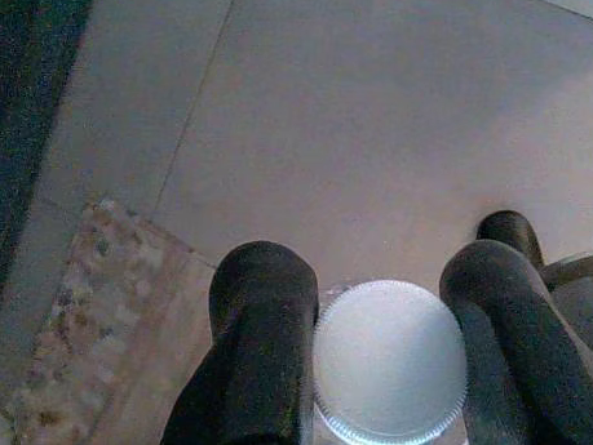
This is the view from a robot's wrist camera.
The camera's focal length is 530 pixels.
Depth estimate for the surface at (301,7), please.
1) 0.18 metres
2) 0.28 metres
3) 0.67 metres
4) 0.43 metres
3
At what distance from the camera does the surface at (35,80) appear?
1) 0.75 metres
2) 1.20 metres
1
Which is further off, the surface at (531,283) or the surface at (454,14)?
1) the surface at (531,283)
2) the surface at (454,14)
2
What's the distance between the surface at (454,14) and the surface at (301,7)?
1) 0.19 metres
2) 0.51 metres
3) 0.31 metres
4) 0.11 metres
1
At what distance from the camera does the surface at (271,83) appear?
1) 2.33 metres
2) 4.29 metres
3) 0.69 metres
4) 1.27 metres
3
